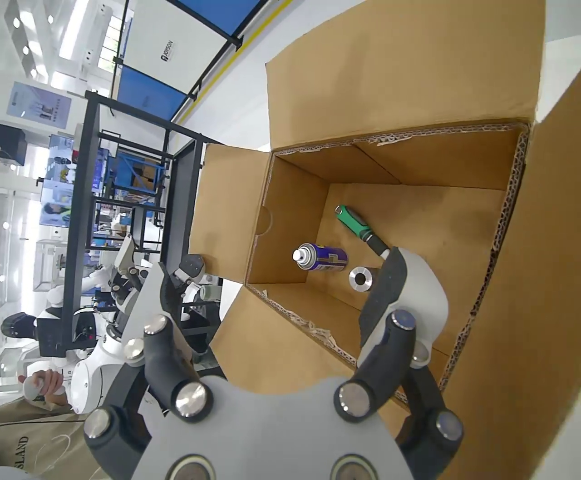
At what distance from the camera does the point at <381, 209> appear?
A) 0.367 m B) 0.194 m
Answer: A
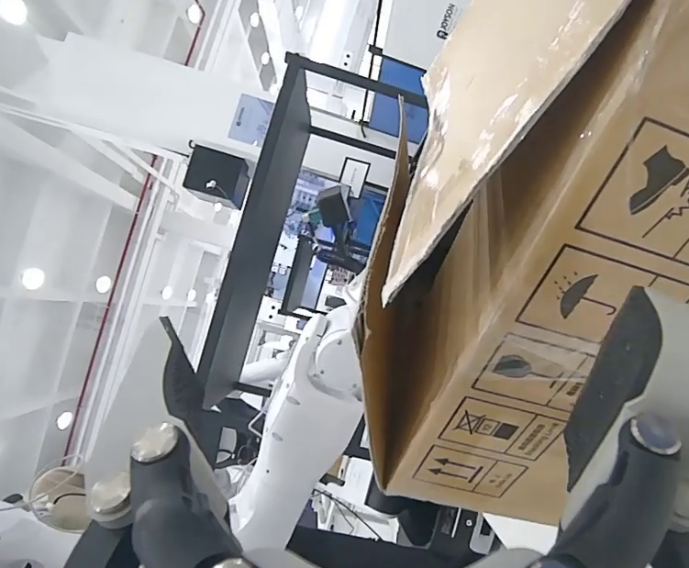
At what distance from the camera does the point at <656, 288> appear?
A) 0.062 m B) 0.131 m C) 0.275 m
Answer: B
